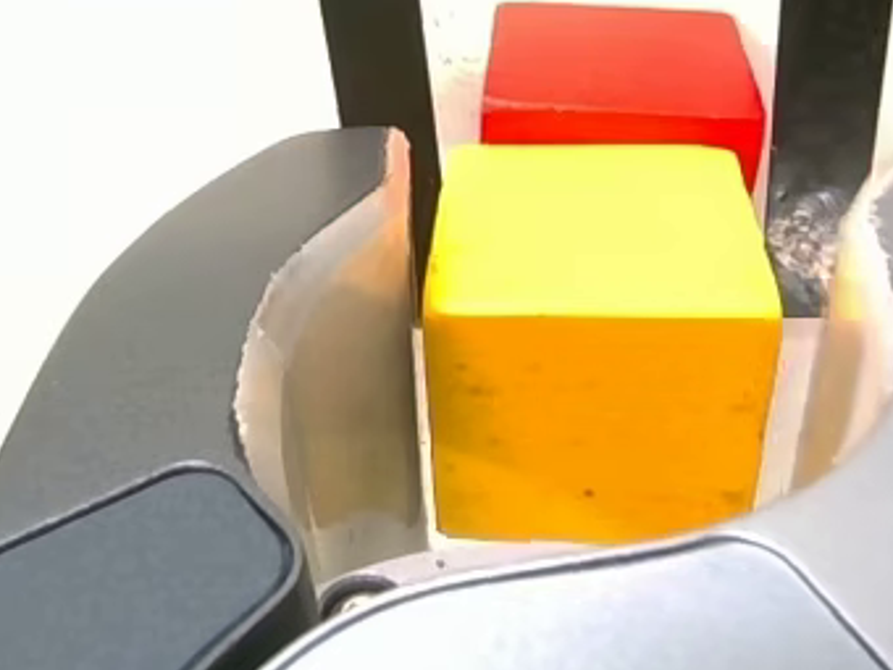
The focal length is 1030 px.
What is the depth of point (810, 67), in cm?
17.8
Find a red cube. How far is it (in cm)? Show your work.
Pixel: (621, 74)
Endpoints: (490, 57), (764, 106)
Size in pixels = sqrt((764 - 490)^2 + (106 - 57)^2) = 278 px
Actual size ≈ 4.1 cm
Depth = focal length * actual size / size in pixels = 1030 * 4.1 / 278 = 15.2 cm
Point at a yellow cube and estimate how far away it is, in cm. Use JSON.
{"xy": [602, 337], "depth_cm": 11.3}
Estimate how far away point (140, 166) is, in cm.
20.8
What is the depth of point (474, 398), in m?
0.118
